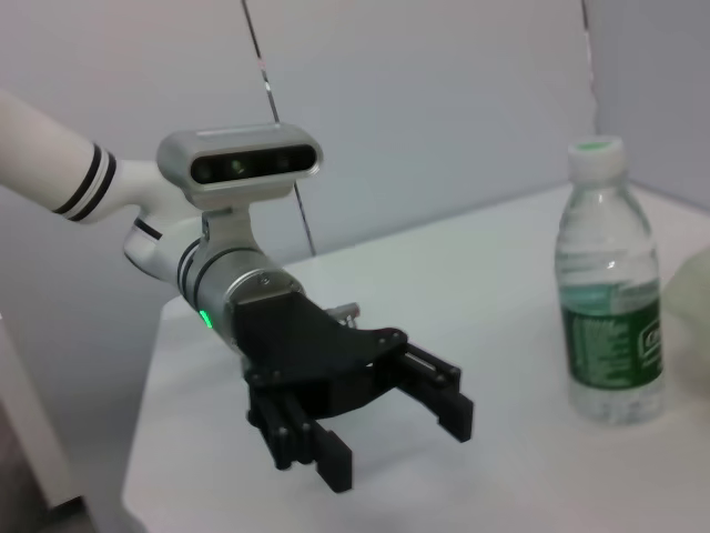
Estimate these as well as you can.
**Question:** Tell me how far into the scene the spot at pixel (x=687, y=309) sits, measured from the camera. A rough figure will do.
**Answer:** 45 centimetres

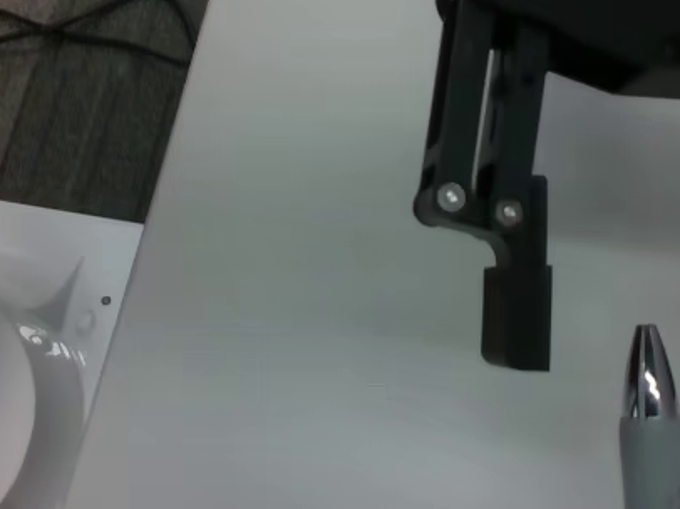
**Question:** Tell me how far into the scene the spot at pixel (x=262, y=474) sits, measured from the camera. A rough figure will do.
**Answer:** 26 centimetres

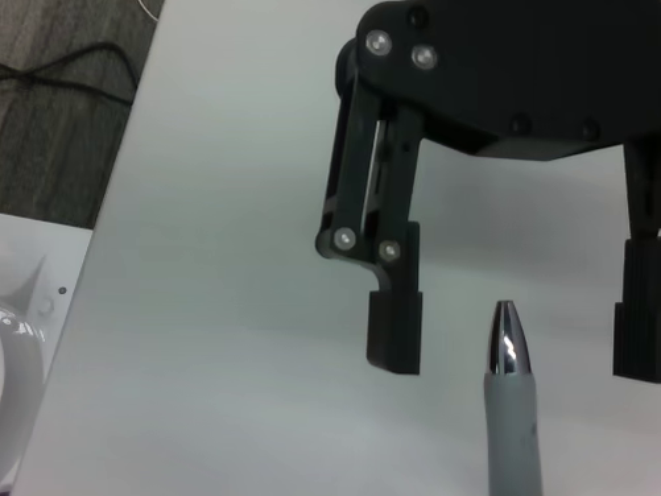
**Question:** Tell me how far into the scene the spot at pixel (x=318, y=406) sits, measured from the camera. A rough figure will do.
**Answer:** 25 centimetres

